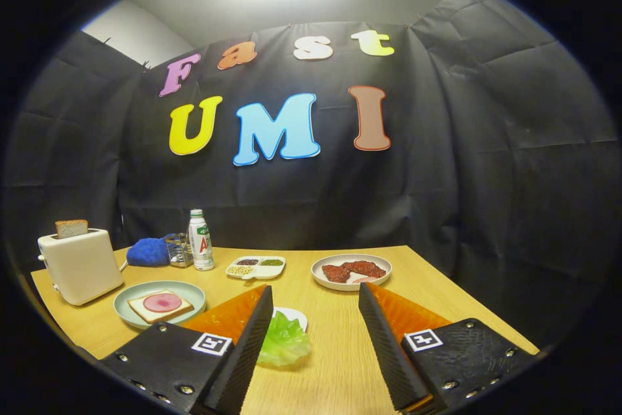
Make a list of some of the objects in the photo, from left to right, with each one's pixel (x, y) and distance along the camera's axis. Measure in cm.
1. blue cloth: [148, 251], 49.0 cm
2. pink ham slice: [159, 302], 26.9 cm
3. white bottle: [199, 233], 52.9 cm
4. white divided tray: [258, 271], 52.9 cm
5. brown meat piece: [334, 273], 48.6 cm
6. white plate: [337, 260], 58.4 cm
7. brown meat piece: [368, 268], 49.7 cm

